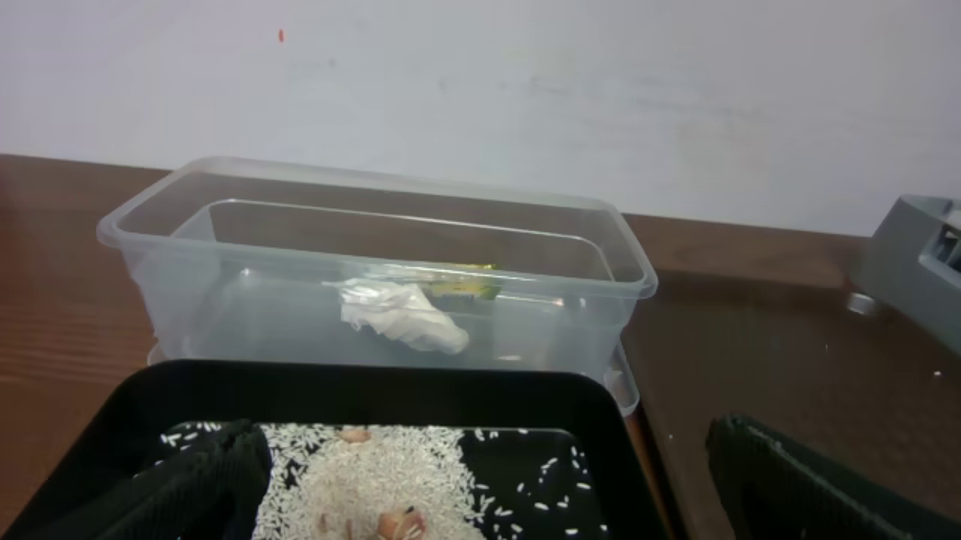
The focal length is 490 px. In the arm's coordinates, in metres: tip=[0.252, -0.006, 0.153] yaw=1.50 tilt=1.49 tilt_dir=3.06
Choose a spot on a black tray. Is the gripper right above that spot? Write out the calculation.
Black tray: pixel (185, 390)
Where the gripper would land: below the image
Error right in the image ≈ -0.149 m
Error up in the image ≈ 0.135 m
Image right, in the arm's axes = (cos(yaw), sin(yaw)) = (cos(1.50), sin(1.50)) = (0.071, 0.997)
Image up, in the arm's axes = (-sin(yaw), cos(yaw)) = (-0.997, 0.071)
Move = error right · image right + error up · image up = -0.149 · (0.071, 0.997) + 0.135 · (-0.997, 0.071) = (-0.145, -0.139) m
Target = tip + move = (0.252, -0.006) + (-0.145, -0.139) = (0.107, -0.145) m
Distance to move = √((-0.145)² + (-0.139)²) = 0.201 m
Lined up (within 0.02 m)? 0.201 ≥ 0.02, so no
